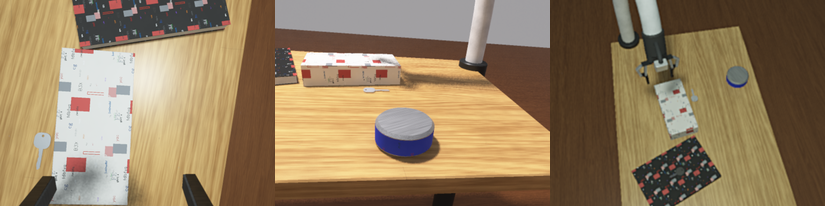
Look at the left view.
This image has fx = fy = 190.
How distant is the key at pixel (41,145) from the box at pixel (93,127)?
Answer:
10.0 centimetres
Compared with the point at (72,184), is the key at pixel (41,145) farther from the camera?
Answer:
yes
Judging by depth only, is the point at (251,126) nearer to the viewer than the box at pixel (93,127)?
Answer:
no
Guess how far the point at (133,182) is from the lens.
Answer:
30.5 centimetres
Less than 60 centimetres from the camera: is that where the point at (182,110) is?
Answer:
yes
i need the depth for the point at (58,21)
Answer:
31.2 centimetres
